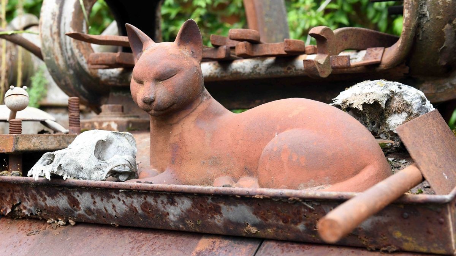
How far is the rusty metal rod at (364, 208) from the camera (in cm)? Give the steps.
Edge pixels: (319, 236), (418, 167)
Physical size ≈ 29.3 cm
Apparent size = √((418 - 319)² + (236 - 167)²) = 121 px
Focal length ≈ 470 px
Depth = focal length × physical size / apparent size = 470 × 29.3 / 121 = 113.8 cm
